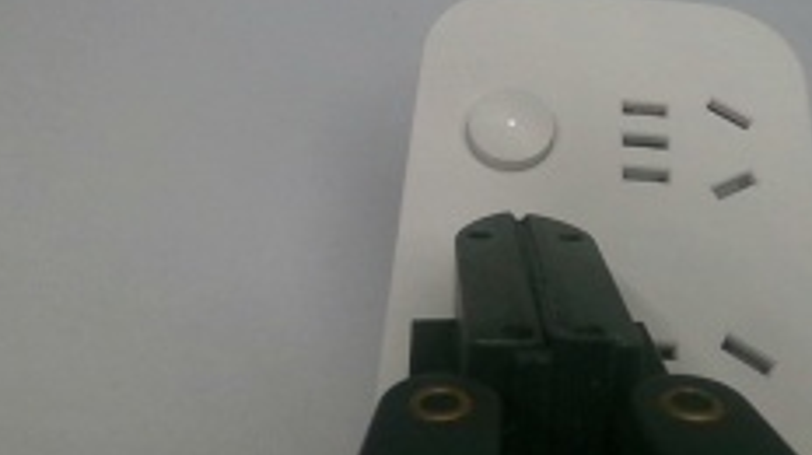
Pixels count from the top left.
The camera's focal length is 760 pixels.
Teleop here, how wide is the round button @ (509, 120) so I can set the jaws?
15mm
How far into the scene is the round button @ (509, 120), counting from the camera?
136mm
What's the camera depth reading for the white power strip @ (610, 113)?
138mm
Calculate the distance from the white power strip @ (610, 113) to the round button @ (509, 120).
19mm
